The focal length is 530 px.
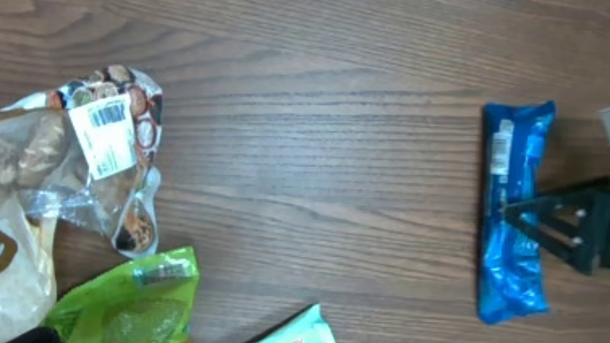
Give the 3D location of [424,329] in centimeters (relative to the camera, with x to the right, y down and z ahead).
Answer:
(10.7, 14.0, 46.0)

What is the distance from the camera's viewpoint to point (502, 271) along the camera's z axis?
1.485 feet

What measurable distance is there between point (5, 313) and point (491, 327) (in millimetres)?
392

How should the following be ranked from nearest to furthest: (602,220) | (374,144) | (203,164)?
(602,220)
(203,164)
(374,144)

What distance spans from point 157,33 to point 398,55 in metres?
0.203

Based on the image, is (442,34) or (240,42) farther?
(442,34)

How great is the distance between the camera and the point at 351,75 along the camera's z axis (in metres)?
0.452

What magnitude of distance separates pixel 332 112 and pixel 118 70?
173mm

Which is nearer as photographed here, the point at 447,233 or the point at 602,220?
the point at 602,220

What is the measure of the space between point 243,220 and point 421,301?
17.3 cm

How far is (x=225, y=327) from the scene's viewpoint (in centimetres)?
42.6

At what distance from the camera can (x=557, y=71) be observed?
1.615ft

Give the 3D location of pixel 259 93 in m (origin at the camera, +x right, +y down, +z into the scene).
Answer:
(-0.036, -0.064, 0.436)

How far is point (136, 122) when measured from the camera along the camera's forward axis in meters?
0.362

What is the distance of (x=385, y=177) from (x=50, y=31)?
0.288 m

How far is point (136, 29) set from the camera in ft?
1.371

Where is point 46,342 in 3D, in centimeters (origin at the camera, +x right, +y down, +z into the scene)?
(-4.4, 2.9, 9.2)

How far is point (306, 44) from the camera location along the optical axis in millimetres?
444

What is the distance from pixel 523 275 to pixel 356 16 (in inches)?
10.65

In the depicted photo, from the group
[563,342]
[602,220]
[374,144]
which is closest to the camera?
[602,220]

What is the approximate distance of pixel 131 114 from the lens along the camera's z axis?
0.360m

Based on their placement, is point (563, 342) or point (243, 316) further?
point (563, 342)

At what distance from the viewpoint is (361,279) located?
0.449 meters
